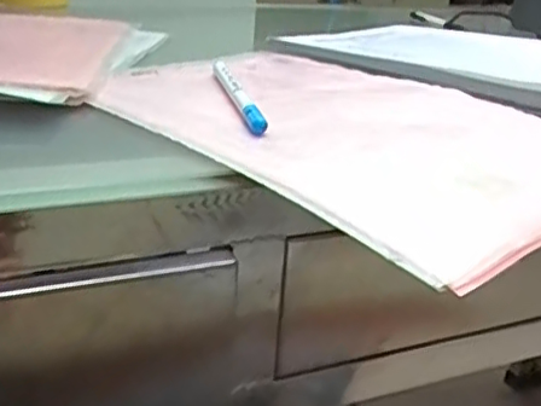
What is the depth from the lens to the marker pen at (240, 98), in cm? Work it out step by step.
Opposite edges: (216, 60), (263, 134)
Actual span parallel to the image plane ≈ 5.4 cm
Span in pixels = √((263 - 216)² + (134 - 60)²) = 88 px
Focal length ≈ 720 px
Distance from the camera = focal length × actual span / span in pixels = 720 × 5.4 / 88 = 44.2 cm
